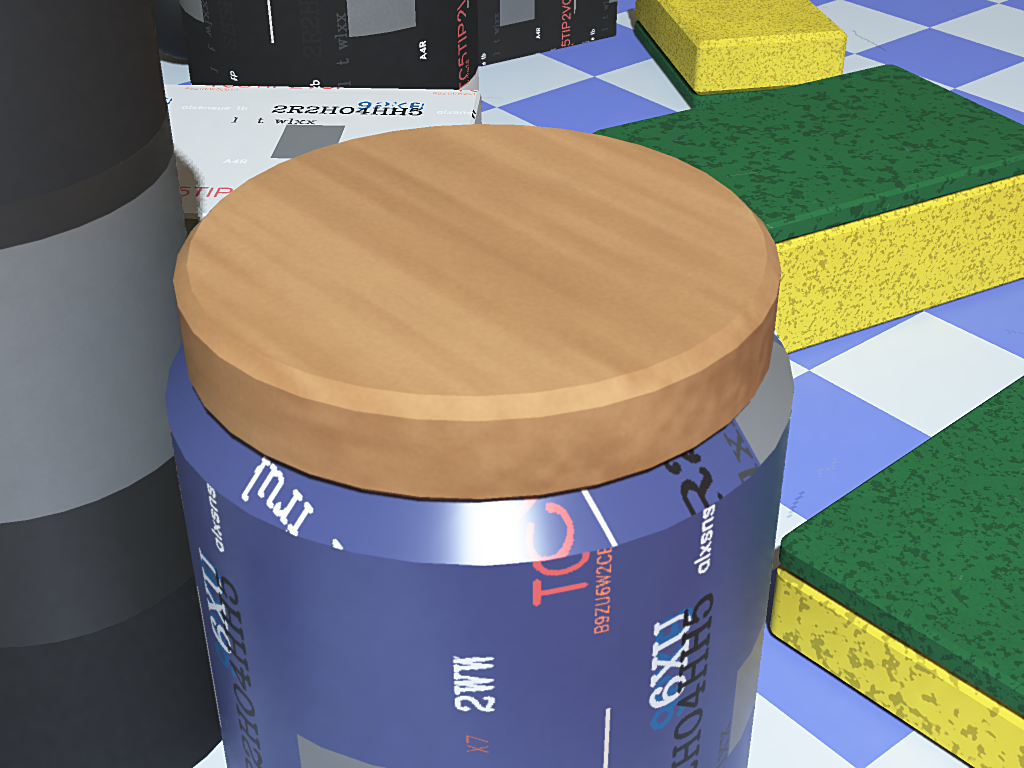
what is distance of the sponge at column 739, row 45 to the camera 49.3 centimetres
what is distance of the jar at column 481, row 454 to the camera 16.1 centimetres
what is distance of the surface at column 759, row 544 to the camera 19.2 centimetres
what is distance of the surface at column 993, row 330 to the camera 37.9 centimetres
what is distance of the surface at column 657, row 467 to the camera 17.3 centimetres
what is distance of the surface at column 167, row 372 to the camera 21.8 centimetres
